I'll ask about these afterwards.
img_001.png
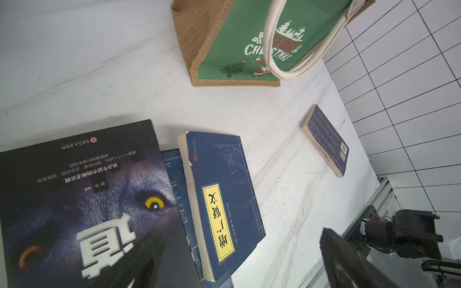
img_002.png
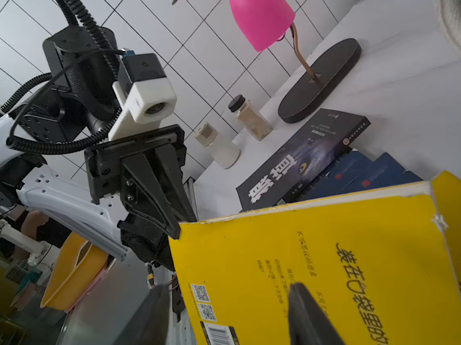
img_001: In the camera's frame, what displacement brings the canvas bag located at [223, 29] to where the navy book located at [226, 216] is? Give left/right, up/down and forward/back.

0.1 inches right, 9.8 inches down, 0.8 inches forward

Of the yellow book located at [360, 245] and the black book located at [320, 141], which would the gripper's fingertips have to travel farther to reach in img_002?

the black book

